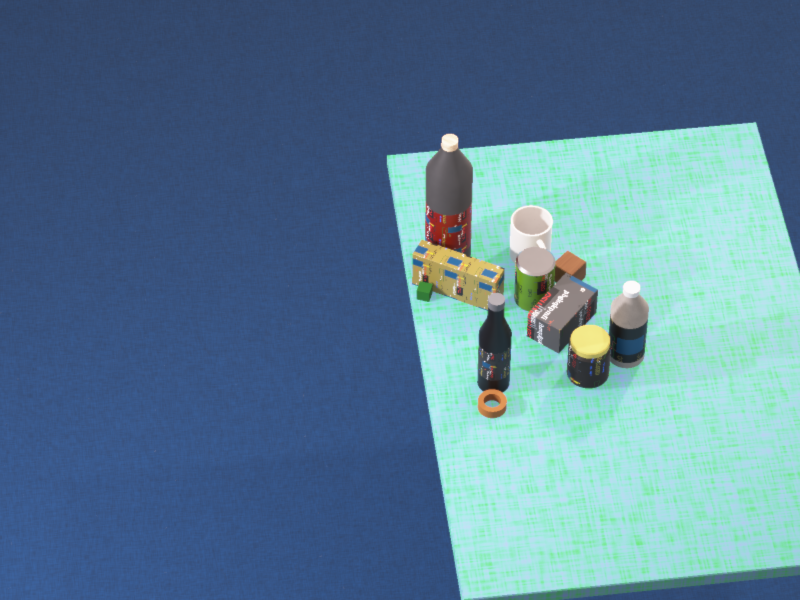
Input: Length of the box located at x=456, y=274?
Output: 0.18m
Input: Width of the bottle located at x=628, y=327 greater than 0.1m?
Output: nope
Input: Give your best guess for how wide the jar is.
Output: 0.07m
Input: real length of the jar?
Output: 0.12m
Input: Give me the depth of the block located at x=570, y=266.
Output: 5.52m
